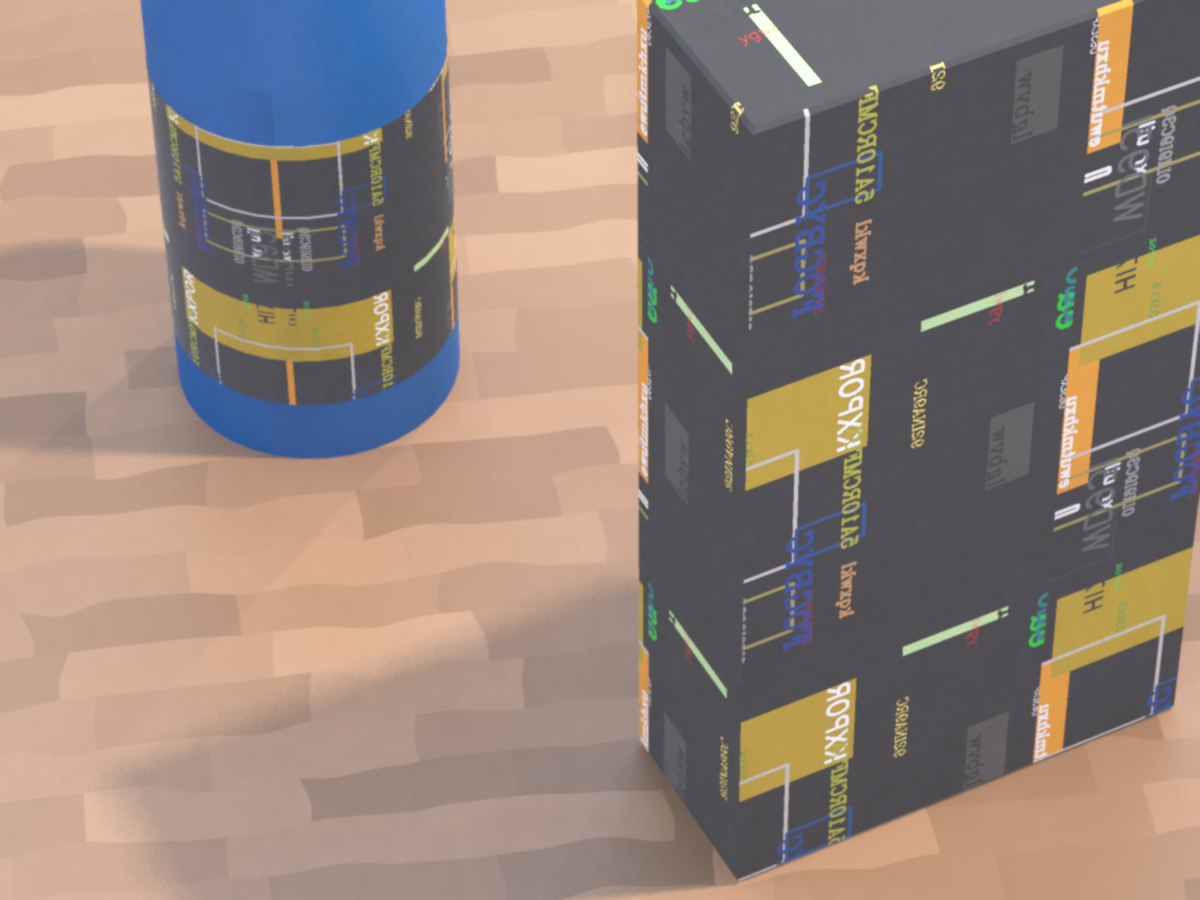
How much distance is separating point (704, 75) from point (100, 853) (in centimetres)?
20.9

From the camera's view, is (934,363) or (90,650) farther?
(90,650)

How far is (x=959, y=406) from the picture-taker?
0.76 metres

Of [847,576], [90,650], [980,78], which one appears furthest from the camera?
[90,650]

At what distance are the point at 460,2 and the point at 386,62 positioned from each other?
0.546ft

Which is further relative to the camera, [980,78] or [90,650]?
[90,650]

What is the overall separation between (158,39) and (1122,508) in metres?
0.20

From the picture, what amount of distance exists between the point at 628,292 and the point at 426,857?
15.6 centimetres

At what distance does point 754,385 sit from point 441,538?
16.3 cm

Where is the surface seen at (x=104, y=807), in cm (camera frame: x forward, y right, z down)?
(83.4, -9.1, 6.6)

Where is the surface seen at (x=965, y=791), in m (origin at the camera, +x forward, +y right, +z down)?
(0.835, 0.067, 0.063)

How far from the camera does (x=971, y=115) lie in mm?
714

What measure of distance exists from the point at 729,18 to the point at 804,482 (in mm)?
85

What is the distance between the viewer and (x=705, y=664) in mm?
795

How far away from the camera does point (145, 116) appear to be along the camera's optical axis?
97.3 centimetres

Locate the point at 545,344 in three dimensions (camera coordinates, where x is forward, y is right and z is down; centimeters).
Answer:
(92.1, -1.1, -2.1)

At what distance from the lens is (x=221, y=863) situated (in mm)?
824

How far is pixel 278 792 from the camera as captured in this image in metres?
0.84

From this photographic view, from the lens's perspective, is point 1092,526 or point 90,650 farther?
point 90,650

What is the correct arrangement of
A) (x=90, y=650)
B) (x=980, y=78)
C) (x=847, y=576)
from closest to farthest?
(x=980, y=78) → (x=847, y=576) → (x=90, y=650)

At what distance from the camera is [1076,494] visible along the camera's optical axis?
791 mm

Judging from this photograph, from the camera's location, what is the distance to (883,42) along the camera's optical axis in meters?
0.71

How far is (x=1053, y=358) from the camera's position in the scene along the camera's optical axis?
764mm
